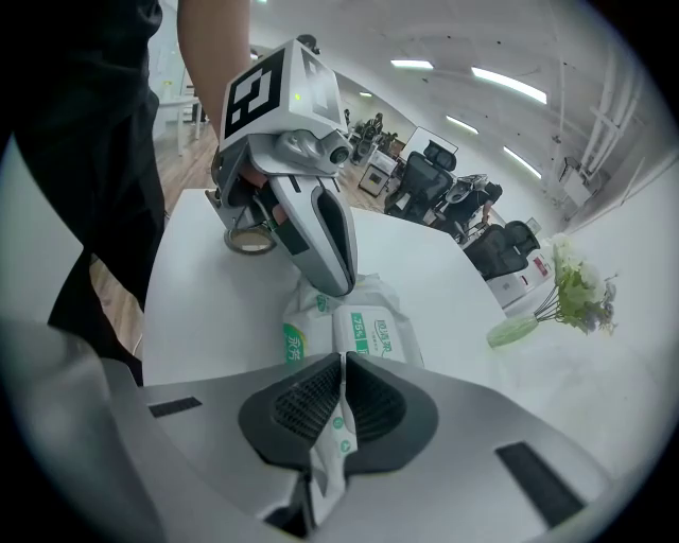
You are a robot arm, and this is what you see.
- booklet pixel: Booklet not found.
- pixel of the soft white packet: column 366, row 330
